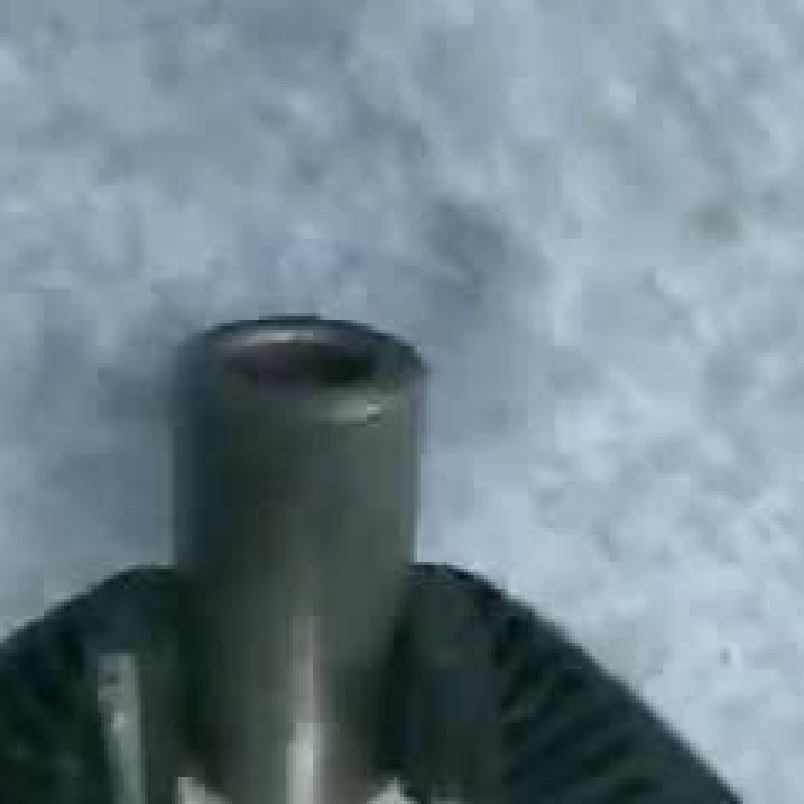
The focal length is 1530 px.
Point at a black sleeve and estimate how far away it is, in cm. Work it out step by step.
Position in the image: (294, 465)
Edge pixels: (177, 558), (409, 570)
Apparent size = sqrt((409 - 177)**2 + (570 - 558)**2) = 232 px
True size ~ 1.7 cm
Depth = focal length * true size / apparent size = 1530 * 1.7 / 232 = 11.2 cm
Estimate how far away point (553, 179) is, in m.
0.117
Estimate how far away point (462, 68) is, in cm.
11.4
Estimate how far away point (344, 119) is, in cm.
11.5
